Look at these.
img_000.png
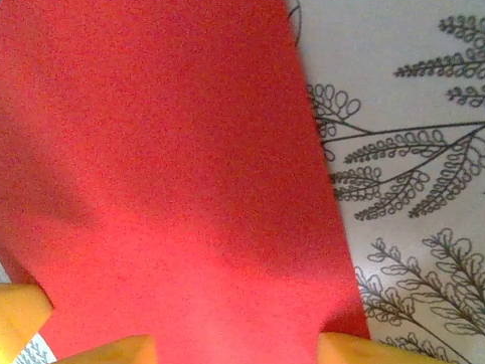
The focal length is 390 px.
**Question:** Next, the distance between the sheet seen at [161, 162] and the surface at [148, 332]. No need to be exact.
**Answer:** About 74 millimeters.

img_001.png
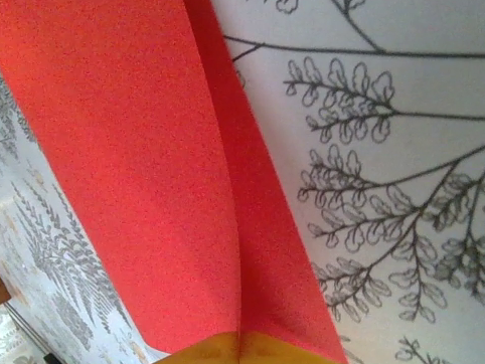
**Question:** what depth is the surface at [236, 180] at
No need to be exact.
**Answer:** About 84 millimeters.

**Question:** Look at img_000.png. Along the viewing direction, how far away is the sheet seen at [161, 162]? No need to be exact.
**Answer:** About 96 millimeters.

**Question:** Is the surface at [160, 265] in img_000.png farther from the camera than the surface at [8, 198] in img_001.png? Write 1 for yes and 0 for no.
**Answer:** 0

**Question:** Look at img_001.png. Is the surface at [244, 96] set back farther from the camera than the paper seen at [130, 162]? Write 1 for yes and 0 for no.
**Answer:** 0

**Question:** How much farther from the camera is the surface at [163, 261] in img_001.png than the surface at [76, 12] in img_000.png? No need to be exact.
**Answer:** 34 millimeters.

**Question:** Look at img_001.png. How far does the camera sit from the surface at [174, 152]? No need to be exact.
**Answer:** About 95 millimeters.

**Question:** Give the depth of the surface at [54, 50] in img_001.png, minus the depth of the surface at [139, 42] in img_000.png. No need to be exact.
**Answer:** 29 millimeters.

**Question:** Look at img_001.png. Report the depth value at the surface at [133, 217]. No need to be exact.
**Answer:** About 126 millimeters.

